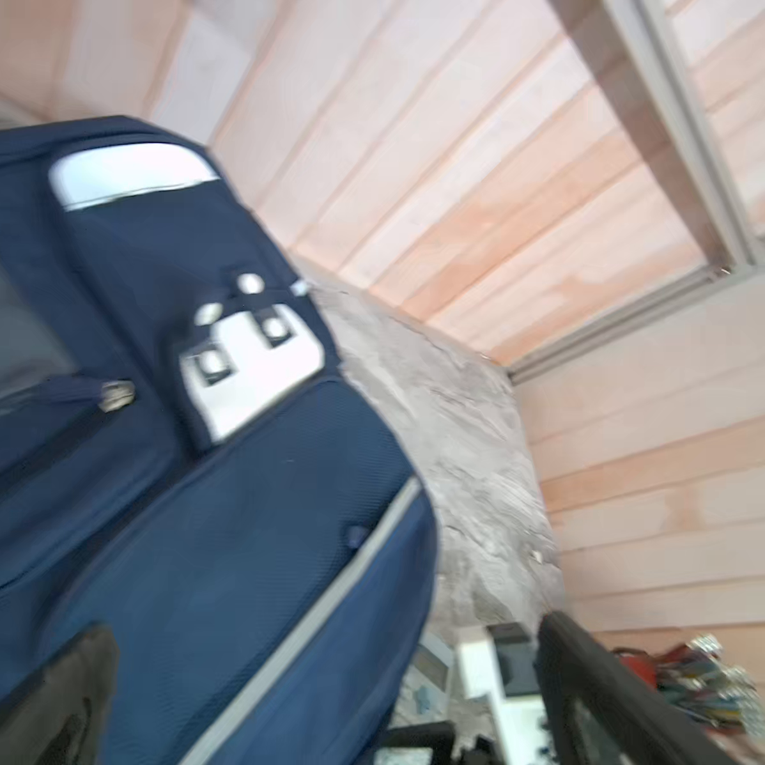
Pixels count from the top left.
(1) Suppose the zip at 109,395 moved straight down the image without any sideways drift. Would it end up in the right half of the frame?
Solution: no
(2) Sorting the image centre and the zip at 109,395 by x descending, which comes first, the object or the centre?
Solution: the centre
